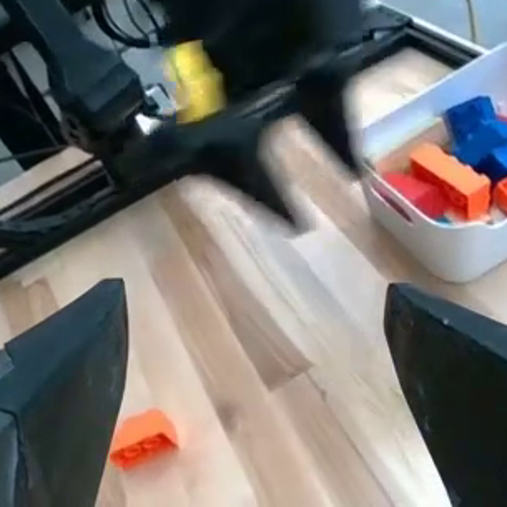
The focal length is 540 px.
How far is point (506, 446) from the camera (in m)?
0.070
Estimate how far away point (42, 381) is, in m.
0.066
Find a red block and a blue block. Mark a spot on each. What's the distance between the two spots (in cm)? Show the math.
Red block: pixel (423, 193), depth ≈ 41.9 cm
Blue block: pixel (474, 113), depth ≈ 45.6 cm
Offset in the image plane ≈ 9.1 cm
Depth offset = 45.6 - 41.9 = 3.7 cm
Total distance = sqrt(offset in the image plane^2 + depth offset^2) = sqrt(9.1^2 + 3.7^2) = 9.8 cm
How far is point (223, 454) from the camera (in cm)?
40.0
